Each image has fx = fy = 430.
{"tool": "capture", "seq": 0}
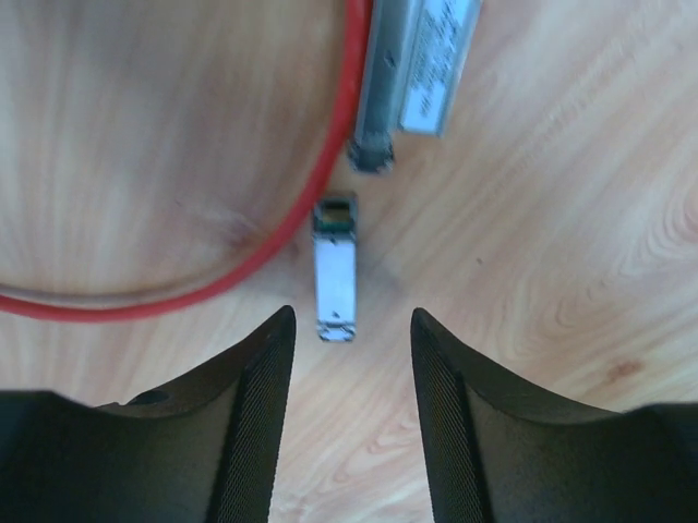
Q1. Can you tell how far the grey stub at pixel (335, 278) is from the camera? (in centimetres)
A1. 14cm

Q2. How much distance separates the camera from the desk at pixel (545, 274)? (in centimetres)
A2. 15cm

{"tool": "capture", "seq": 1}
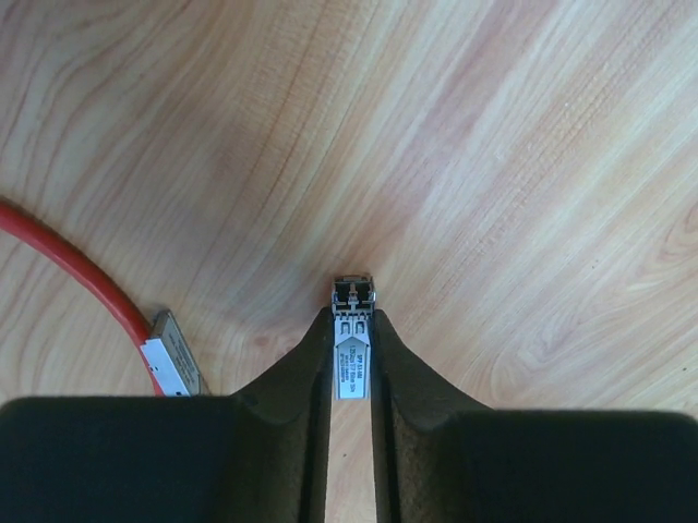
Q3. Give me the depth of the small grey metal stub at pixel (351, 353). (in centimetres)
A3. 15cm

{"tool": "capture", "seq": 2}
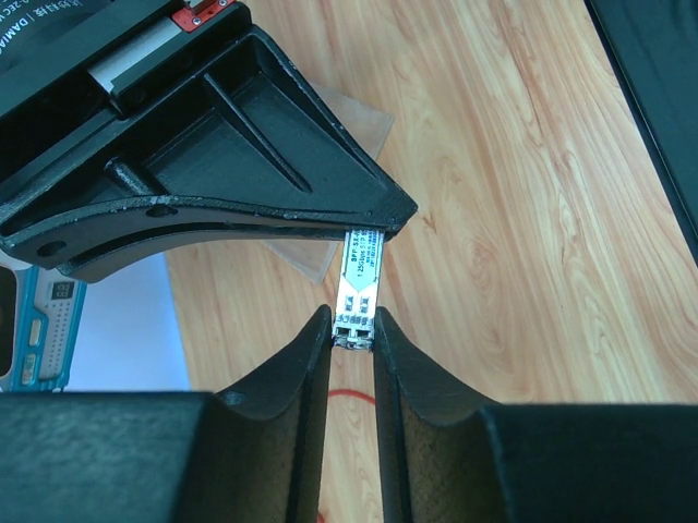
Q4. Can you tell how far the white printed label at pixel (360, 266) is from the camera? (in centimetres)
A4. 14cm

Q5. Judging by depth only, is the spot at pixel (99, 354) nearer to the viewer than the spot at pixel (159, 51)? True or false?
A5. false

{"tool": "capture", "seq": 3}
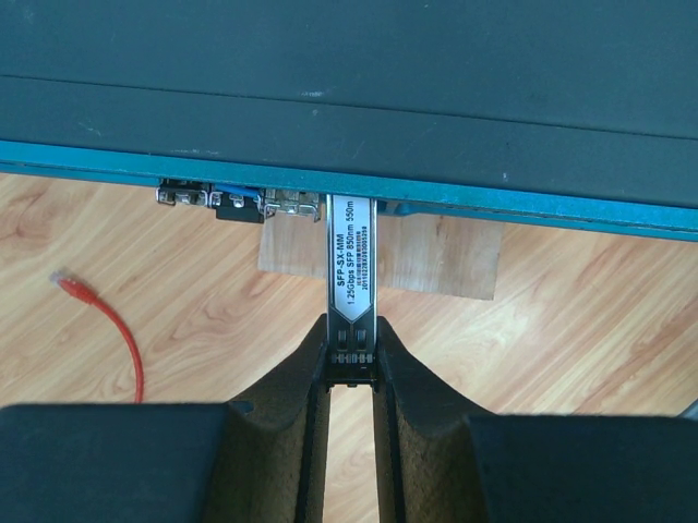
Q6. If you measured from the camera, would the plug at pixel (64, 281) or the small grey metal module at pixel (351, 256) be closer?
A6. the small grey metal module

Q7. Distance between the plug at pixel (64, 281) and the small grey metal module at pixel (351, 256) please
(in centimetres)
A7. 39cm

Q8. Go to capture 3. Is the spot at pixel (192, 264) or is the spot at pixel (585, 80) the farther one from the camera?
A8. the spot at pixel (192, 264)

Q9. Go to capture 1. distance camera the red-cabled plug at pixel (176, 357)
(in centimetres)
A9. 14cm

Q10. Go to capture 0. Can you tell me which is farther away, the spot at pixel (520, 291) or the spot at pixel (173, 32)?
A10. the spot at pixel (520, 291)

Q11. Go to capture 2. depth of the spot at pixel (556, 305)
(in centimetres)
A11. 39cm

